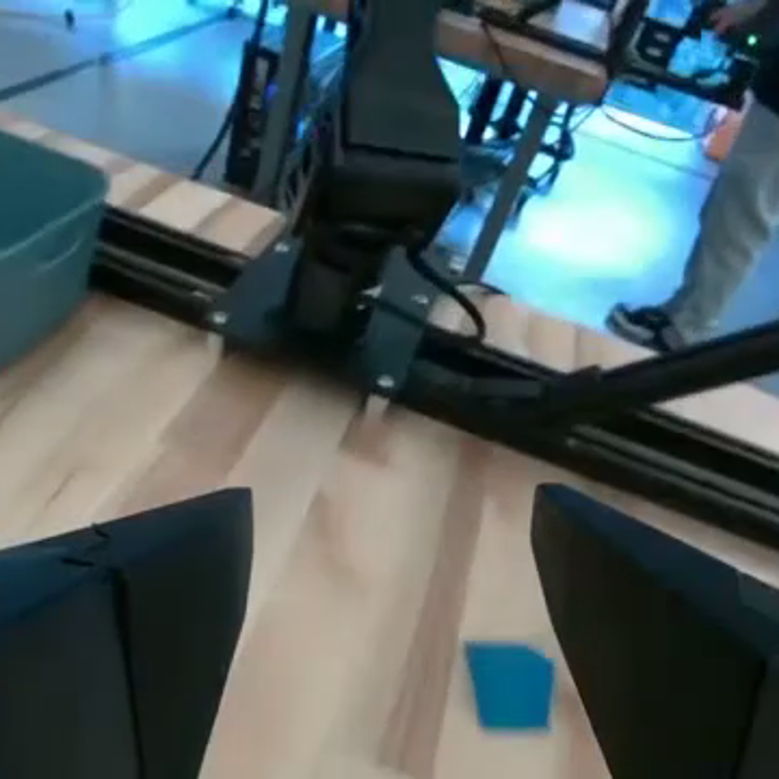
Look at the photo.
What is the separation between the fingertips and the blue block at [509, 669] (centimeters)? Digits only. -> 23.5
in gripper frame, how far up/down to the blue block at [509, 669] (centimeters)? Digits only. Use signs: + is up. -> -16.4
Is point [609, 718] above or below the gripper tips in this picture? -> below
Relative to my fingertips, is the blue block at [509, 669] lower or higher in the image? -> lower
